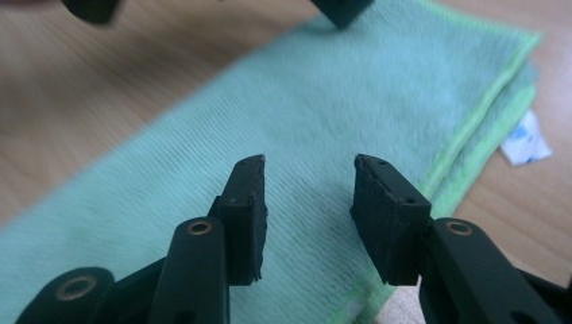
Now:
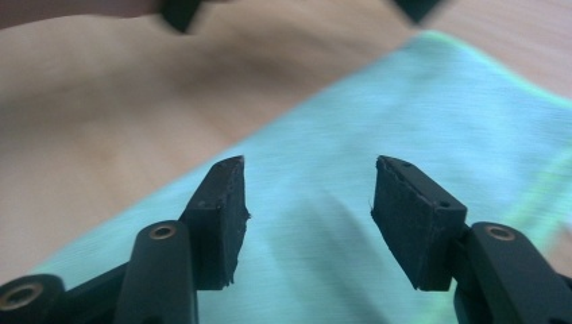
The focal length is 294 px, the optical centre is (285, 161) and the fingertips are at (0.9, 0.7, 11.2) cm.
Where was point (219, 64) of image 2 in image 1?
[158, 50]
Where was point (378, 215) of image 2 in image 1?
[355, 212]
